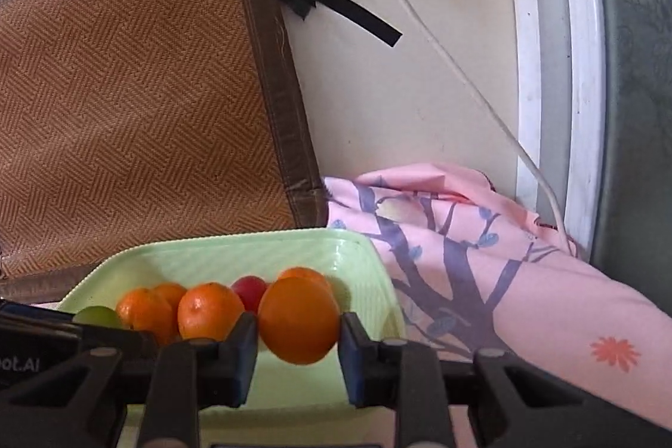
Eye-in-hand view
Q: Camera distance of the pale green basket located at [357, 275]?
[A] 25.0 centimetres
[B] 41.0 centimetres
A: A
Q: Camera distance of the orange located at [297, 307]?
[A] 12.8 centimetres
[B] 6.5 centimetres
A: A
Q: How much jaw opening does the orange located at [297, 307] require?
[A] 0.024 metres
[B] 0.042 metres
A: A
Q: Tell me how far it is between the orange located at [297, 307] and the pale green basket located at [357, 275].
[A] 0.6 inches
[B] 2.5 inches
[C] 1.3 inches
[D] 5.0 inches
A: D
